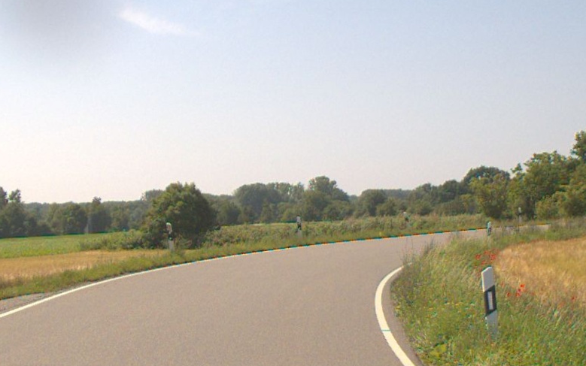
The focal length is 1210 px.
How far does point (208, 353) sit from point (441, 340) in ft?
8.64

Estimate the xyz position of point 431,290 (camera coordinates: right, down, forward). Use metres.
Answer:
(2.19, 1.63, 19.30)

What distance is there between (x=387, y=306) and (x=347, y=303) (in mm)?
916

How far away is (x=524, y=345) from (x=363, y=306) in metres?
8.49

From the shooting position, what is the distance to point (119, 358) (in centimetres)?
1309

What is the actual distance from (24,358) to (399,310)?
747 centimetres

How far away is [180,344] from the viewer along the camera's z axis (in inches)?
572

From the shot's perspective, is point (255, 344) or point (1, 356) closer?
point (1, 356)

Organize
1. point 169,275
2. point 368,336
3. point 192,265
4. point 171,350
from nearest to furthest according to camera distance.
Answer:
point 171,350, point 368,336, point 169,275, point 192,265

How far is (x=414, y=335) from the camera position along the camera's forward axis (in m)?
15.5

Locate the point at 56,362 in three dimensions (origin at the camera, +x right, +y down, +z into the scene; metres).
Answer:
(-2.49, 1.81, 12.69)

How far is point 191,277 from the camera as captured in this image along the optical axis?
2778cm

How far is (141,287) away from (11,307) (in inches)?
207

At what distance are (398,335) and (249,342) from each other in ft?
7.13

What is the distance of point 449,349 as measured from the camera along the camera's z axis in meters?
13.3

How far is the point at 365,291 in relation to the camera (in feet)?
78.9

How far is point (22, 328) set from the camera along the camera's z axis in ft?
53.3

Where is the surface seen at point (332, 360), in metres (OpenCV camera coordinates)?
(0.42, 1.83, 13.10)

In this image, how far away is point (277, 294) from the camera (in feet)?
75.7

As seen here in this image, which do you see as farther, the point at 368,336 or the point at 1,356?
the point at 368,336

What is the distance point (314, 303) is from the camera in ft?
68.6

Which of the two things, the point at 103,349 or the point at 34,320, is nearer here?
the point at 103,349

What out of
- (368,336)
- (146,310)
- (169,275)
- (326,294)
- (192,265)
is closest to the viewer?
(368,336)
